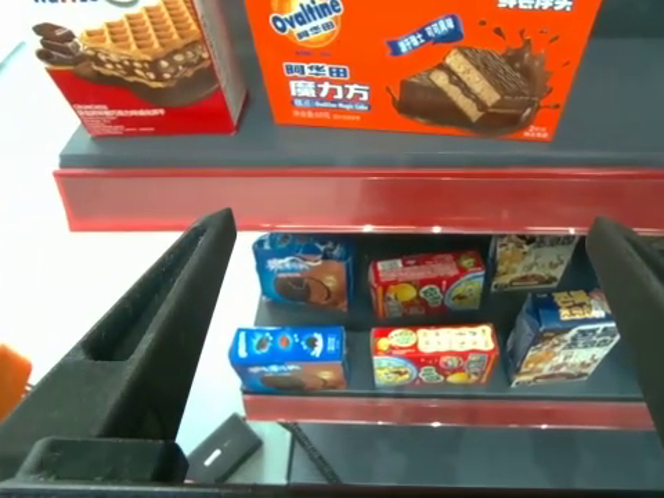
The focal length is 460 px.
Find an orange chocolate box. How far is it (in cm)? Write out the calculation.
Position in the image: (417, 69)
Edges: (262, 70), (576, 70)
Span in the image = 576 - 262 = 314 px
Physical span ≈ 15.2 cm
Depth = focal length · physical span / span in the image = 460 · 15.2 / 314 = 22.3 cm
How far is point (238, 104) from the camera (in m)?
0.260
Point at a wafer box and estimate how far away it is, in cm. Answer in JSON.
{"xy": [133, 62], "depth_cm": 22.3}
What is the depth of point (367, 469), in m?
0.873
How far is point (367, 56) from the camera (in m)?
0.216
